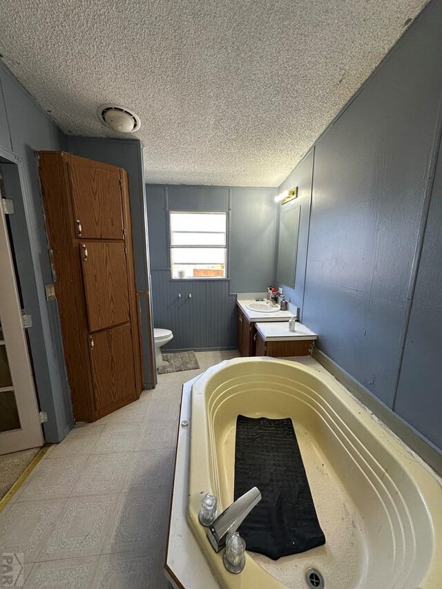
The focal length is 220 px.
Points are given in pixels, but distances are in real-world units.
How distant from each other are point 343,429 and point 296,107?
2047 mm

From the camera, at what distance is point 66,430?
1750 millimetres

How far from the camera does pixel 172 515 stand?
821mm

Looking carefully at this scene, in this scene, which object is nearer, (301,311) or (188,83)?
(188,83)

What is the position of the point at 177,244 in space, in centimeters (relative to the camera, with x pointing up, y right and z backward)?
(71, -61, -310)

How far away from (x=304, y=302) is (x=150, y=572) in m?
2.01

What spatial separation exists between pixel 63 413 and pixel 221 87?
2.51m

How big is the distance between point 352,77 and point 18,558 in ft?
9.77

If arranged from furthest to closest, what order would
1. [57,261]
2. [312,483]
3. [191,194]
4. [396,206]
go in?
[191,194]
[57,261]
[312,483]
[396,206]

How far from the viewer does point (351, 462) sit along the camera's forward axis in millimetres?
1214

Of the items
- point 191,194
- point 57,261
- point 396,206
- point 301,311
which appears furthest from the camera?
point 191,194

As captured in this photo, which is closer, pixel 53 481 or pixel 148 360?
pixel 53 481

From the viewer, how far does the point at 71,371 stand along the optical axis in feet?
5.83

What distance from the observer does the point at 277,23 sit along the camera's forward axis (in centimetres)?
96

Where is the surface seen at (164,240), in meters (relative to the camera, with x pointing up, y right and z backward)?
(0.74, -0.77, -3.03)

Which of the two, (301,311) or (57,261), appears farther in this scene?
(301,311)

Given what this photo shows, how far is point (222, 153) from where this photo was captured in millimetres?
2113

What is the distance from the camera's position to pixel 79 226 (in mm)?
1629

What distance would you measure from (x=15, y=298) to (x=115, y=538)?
4.82 feet

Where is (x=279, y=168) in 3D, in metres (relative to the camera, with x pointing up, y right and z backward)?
(1.38, 0.64, -2.44)

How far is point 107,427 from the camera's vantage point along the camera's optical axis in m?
1.83

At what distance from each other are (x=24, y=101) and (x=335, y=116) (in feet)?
6.62

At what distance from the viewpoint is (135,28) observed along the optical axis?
98cm
